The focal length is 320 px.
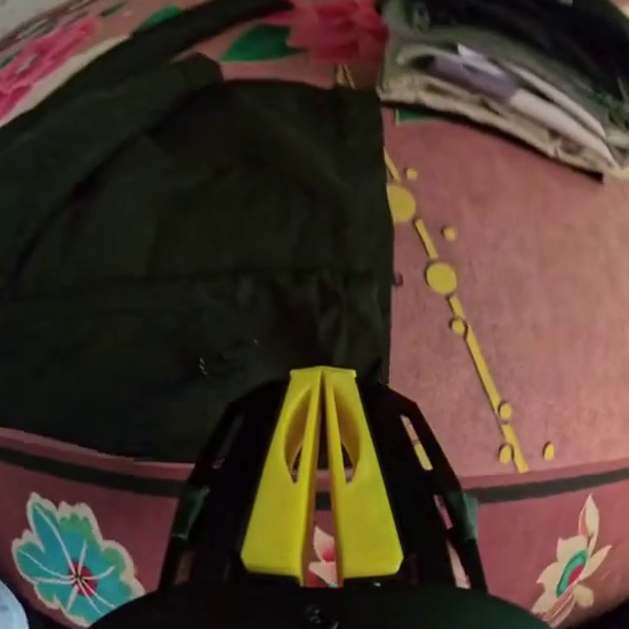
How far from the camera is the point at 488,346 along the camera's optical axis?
33.8 cm

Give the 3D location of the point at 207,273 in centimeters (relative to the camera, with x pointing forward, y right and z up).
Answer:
(32.8, -11.2, 4.5)

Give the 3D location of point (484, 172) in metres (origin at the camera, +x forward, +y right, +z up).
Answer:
(0.423, 0.249, 0.220)

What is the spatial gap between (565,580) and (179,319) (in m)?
0.603

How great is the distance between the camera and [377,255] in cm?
34.4

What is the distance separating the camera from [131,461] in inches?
11.14

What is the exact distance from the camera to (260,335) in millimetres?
314

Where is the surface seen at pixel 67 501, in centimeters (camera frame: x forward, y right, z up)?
(26.1, -28.9, -20.0)

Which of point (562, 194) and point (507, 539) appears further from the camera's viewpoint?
point (562, 194)

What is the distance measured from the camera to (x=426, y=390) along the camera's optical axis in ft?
1.051

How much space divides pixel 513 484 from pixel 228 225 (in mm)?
437

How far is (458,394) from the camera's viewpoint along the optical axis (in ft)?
1.051

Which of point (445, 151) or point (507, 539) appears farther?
point (445, 151)

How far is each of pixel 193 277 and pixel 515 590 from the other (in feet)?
1.774

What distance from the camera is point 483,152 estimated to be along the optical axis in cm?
43.9

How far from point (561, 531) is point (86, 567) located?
600 mm

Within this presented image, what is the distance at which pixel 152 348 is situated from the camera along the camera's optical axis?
30.3cm

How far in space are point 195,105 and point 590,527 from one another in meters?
0.812

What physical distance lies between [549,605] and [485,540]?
0.191 m

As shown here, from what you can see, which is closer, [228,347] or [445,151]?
[228,347]

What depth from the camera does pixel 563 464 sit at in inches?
11.77
